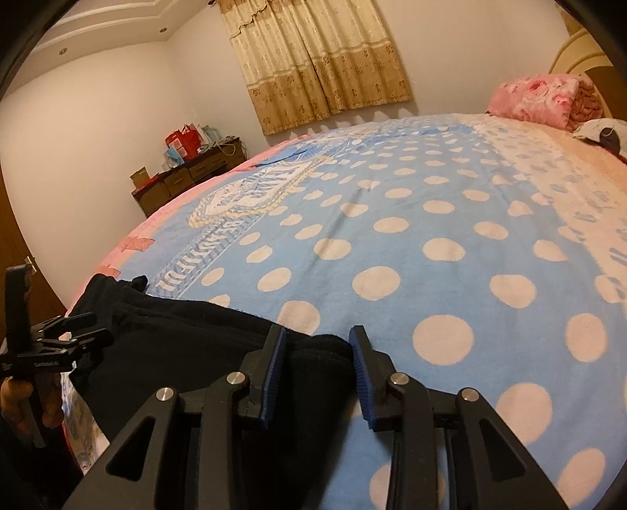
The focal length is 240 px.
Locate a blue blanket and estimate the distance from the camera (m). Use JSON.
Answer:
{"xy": [392, 243], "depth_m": 0.181}

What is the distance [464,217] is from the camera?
180mm

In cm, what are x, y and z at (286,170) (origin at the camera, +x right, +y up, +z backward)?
(-7.2, 24.5, -55.2)

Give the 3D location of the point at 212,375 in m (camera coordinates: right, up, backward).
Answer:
(-0.060, -0.061, -0.121)

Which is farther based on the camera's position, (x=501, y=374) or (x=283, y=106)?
(x=283, y=106)

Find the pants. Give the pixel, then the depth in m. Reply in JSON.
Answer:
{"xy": [188, 337], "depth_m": 0.146}

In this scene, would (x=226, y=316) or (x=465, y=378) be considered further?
(x=226, y=316)

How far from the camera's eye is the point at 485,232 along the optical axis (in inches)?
6.11

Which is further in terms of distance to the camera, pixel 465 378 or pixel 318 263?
pixel 318 263

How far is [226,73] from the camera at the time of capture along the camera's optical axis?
1.83 metres

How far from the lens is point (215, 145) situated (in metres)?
2.09

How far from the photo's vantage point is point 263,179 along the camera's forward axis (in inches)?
21.06

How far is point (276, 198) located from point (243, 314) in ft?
0.93

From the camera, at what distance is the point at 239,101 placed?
6.683 ft

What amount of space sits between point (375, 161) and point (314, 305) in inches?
12.93

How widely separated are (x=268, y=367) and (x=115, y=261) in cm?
63.8

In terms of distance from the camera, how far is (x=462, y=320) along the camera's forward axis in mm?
108

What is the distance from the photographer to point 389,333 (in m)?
0.12

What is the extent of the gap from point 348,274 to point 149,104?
3.04 meters
